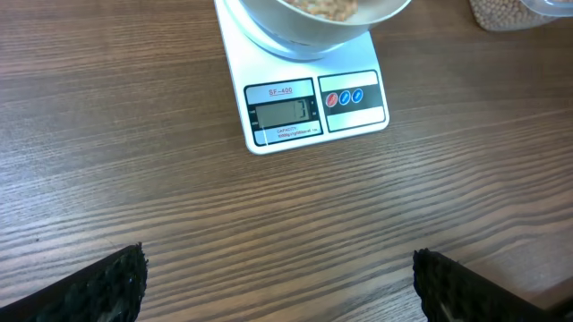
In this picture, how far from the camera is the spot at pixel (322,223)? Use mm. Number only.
280
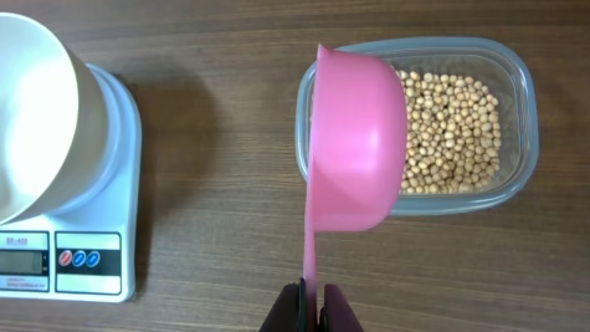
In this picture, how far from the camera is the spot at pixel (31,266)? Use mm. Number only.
378
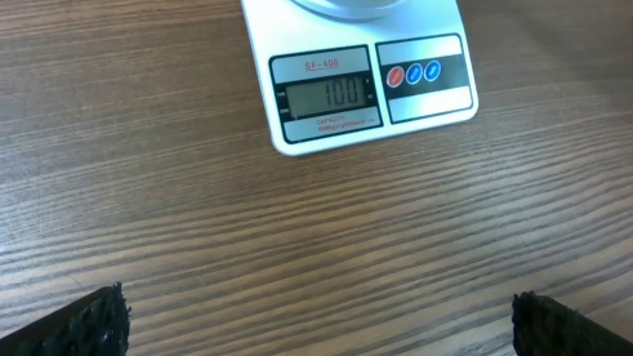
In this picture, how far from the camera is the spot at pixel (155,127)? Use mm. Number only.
256
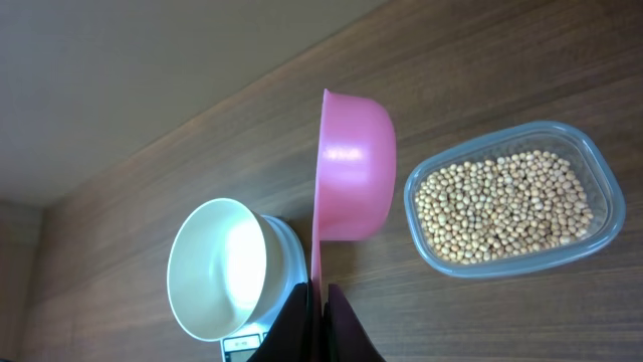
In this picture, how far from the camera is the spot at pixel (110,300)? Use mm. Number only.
656
